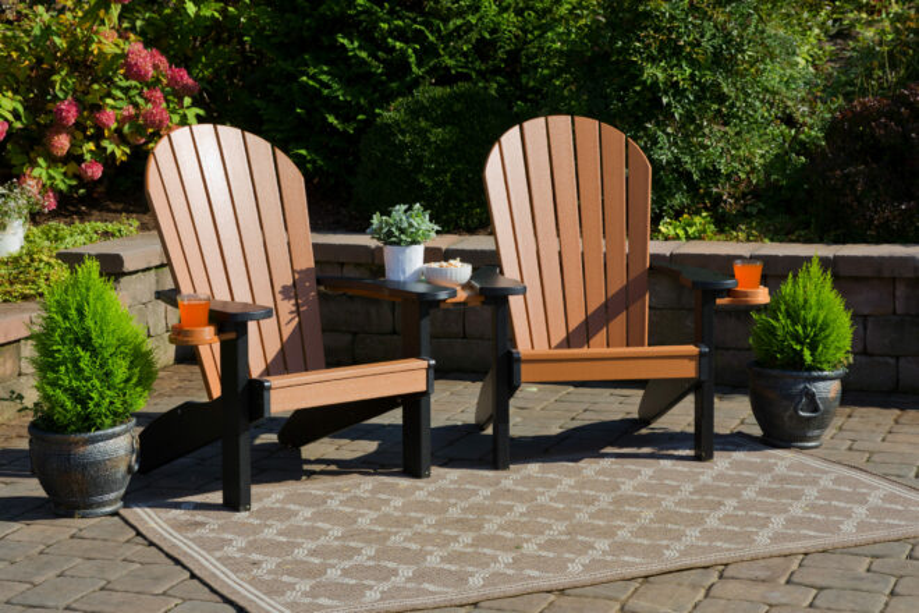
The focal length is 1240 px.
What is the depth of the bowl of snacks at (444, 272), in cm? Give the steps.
Edges: (422, 274), (472, 270)
True size ≈ 17.3 cm
Size in the image = √((472 - 422)² + (274 - 270)²) = 50 px
Depth = focal length × true size / size in the image = 1240 × 17.3 / 50 = 429.0 cm
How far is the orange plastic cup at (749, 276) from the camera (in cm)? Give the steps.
Edges: (748, 259), (748, 290)
True size ≈ 10.8 cm
Size in the image = 290 - 259 = 31 px
Depth = focal length × true size / size in the image = 1240 × 10.8 / 31 = 432.0 cm
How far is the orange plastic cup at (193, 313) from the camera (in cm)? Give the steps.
Edges: (193, 294), (193, 328)
True size ≈ 10.1 cm
Size in the image = 328 - 294 = 34 px
Depth = focal length × true size / size in the image = 1240 × 10.1 / 34 = 368.4 cm
